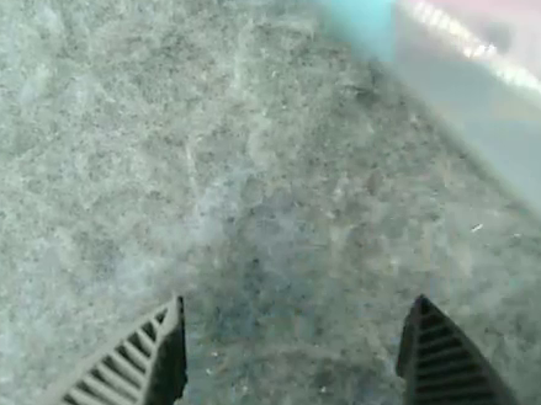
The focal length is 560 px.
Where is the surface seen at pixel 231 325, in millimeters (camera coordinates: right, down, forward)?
(-10, 31, 140)

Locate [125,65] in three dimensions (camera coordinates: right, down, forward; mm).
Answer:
(-41, -38, 158)

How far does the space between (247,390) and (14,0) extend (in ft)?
0.42

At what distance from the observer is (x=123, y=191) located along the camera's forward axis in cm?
14.9

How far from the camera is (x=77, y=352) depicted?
0.455ft

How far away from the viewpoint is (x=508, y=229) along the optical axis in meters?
0.14

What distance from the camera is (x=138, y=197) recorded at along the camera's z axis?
0.486ft

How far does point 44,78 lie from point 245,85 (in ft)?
0.19

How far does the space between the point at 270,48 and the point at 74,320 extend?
9.1cm

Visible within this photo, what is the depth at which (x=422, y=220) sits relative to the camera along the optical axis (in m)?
0.14

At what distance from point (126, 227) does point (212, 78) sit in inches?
1.87

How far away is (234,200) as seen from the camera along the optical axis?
0.15m

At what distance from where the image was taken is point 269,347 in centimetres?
13.8

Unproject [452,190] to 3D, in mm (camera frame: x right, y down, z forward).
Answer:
(47, -3, 147)

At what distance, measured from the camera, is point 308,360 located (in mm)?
137

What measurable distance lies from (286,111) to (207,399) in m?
0.08

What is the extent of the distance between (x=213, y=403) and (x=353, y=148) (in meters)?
0.07

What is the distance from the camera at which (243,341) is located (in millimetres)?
139
